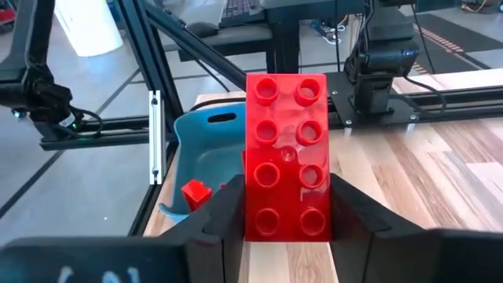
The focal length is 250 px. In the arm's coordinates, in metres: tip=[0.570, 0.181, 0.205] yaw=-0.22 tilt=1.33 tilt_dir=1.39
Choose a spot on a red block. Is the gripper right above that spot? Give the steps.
Red block: pixel (287, 157)
Where the gripper would land: (279, 186)
Offset right in the image ≈ 0.004 m
Offset up in the image ≈ -0.003 m
Image right, in the arm's axes = (cos(yaw), sin(yaw)) = (cos(-0.22), sin(-0.22)) = (0.976, -0.218)
Image up, in the arm's axes = (-sin(yaw), cos(yaw)) = (0.218, 0.976)
Move = offset right * image right + offset up * image up = 0.004 * (0.976, -0.218) + (-0.003) * (0.218, 0.976) = (0.003, -0.004) m
Target = tip + move = (0.570, 0.181) + (0.003, -0.004) = (0.573, 0.177) m
Length of the move = sqrt(0.003^2 + (-0.004)^2) = 0.005 m
Lined up (within 0.02 m)? 0.005 < 0.02, so yes
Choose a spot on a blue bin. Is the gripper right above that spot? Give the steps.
Blue bin: pixel (206, 149)
Where the gripper would land: (279, 186)
Offset right in the image ≈ -0.119 m
Offset up in the image ≈ 0.272 m
Image right, in the arm's axes = (cos(yaw), sin(yaw)) = (cos(-0.22), sin(-0.22)) = (0.976, -0.218)
Image up, in the arm's axes = (-sin(yaw), cos(yaw)) = (0.218, 0.976)
Move = offset right * image right + offset up * image up = -0.119 * (0.976, -0.218) + 0.272 * (0.218, 0.976) = (-0.057, 0.291) m
Target = tip + move = (0.570, 0.181) + (-0.057, 0.291) = (0.513, 0.472) m
Length of the move = sqrt((-0.057)^2 + 0.291^2) = 0.297 m
Lined up (within 0.02 m)? 0.297 >= 0.02, so no
